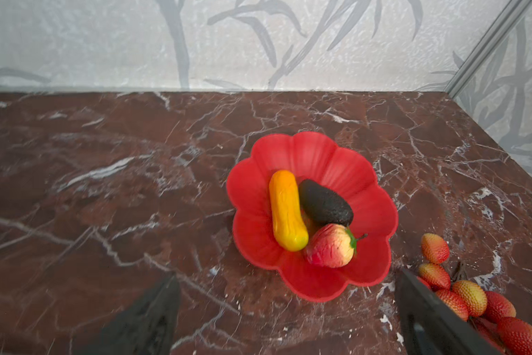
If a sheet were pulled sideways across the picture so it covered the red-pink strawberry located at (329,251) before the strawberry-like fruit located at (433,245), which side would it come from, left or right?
Left
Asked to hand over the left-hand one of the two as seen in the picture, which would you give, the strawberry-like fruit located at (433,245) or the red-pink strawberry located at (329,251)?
The red-pink strawberry
